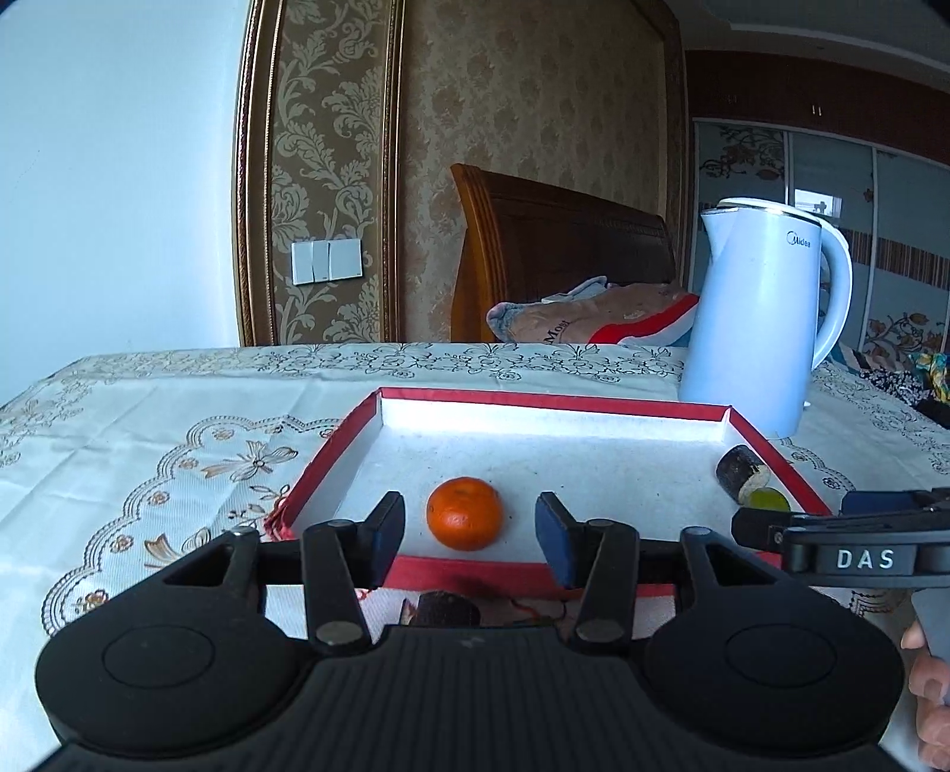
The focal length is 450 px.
To keep a tool well away from the white kettle, on which side of the orange at (463, 513) should it wait, left or right in the image? Answer: Left.
After a left-right flip of the image, is the white kettle to the right or left of the orange at (463, 513)? Answer: Left.
